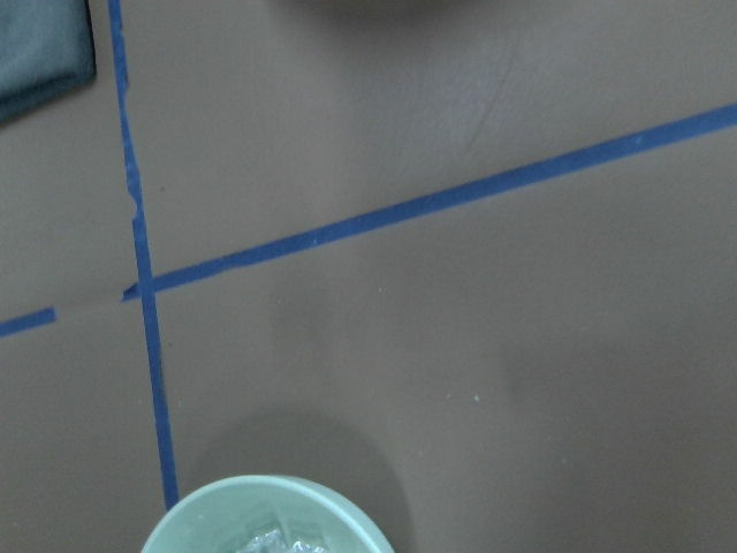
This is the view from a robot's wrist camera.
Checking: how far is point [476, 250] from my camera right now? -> About 274 mm from the camera.
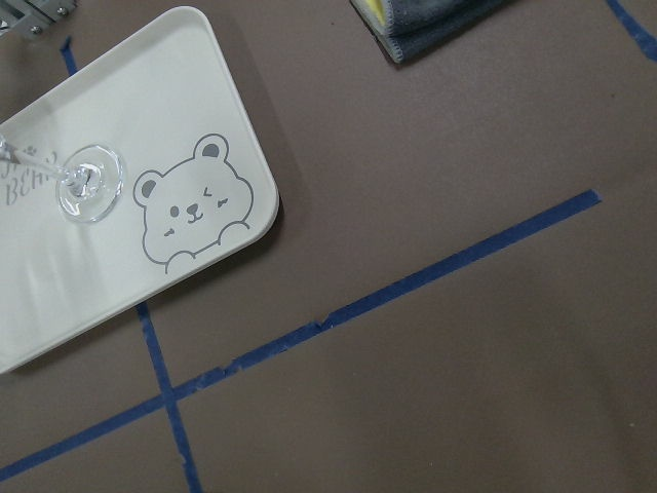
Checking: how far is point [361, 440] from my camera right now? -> About 306 mm from the camera.
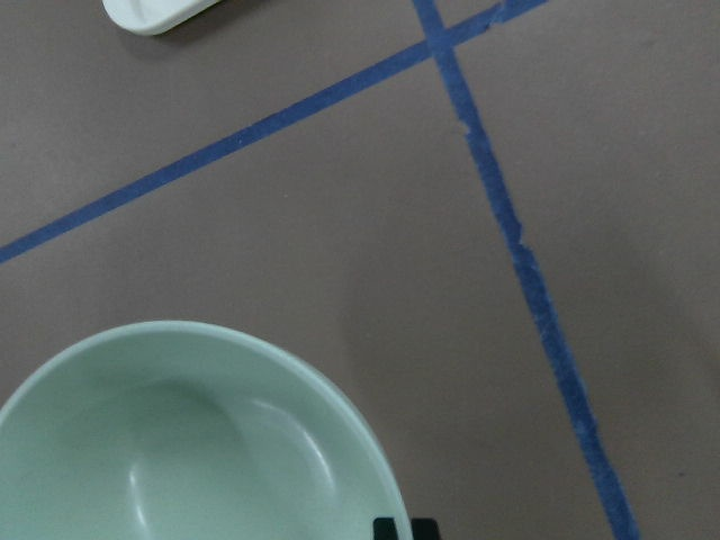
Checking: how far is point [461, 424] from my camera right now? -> About 233 mm from the camera.
